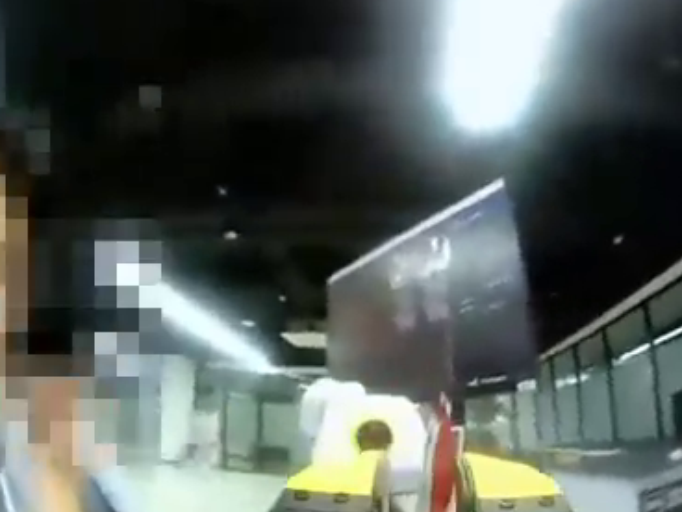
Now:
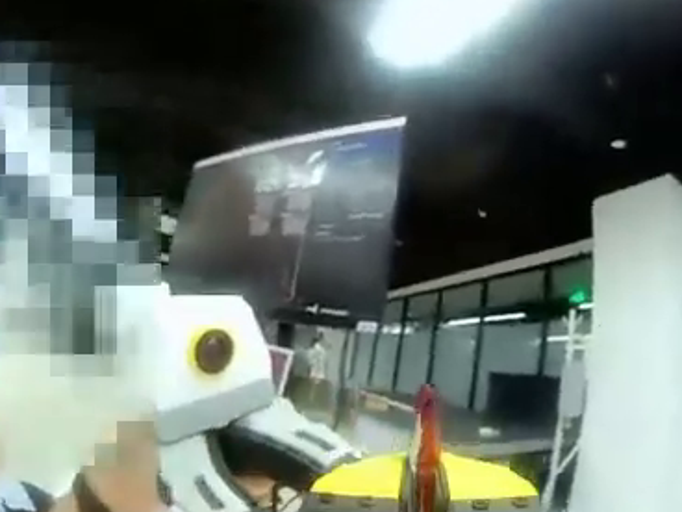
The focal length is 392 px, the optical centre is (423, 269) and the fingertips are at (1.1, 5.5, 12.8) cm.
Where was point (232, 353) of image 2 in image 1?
[391, 438]
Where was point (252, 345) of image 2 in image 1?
[409, 428]
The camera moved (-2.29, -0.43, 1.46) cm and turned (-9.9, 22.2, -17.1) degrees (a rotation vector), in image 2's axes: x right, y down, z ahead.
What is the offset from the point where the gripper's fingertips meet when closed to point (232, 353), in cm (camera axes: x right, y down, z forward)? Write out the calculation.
Match in image 1: (391, 438)
Lens distortion: too large to triangulate
Estimated depth: about 17.1 cm
Right of the camera: about -9.2 cm
Down from the camera: about 4.0 cm
From the fingertips = (right, down, depth) - fingertips = (-9.2, 4.0, 17.1) - (1.1, 5.5, 12.8) = (-10.3, -1.5, 4.3) cm
Is that point where the fingertips would close? no
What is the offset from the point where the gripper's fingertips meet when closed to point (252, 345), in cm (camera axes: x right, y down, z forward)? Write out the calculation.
Match in image 1: (409, 428)
Lens distortion: too large to triangulate
Estimated depth: about 18.1 cm
Right of the camera: about -8.5 cm
Down from the camera: about 3.8 cm
From the fingertips = (right, down, depth) - fingertips = (-8.5, 3.8, 18.1) - (1.1, 5.5, 12.8) = (-9.6, -1.7, 5.3) cm
Is that point where the fingertips would close? no
